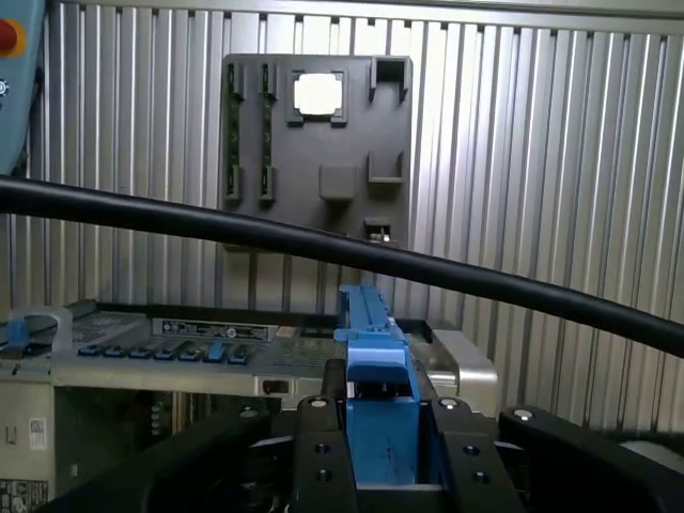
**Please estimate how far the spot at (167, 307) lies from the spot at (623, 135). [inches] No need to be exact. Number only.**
22

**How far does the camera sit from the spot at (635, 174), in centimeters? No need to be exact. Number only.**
47

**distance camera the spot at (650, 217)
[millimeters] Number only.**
471

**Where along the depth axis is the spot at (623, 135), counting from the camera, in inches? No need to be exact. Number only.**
18

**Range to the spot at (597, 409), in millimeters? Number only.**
491

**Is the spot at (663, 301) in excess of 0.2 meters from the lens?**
yes

